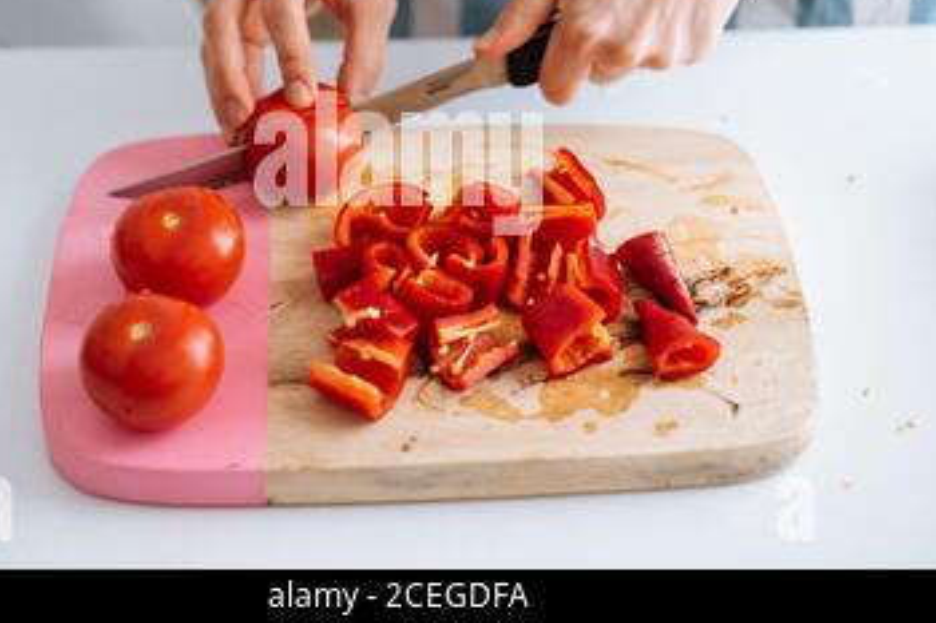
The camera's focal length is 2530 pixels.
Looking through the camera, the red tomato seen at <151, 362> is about 115.1 centimetres away.
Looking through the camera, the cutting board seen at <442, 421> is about 117.7 centimetres away.
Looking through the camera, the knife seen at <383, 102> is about 130.6 centimetres away.
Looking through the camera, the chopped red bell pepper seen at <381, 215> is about 126.5 centimetres away.
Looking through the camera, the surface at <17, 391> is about 121.9 centimetres away.
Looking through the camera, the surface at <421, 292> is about 121.3 centimetres away.
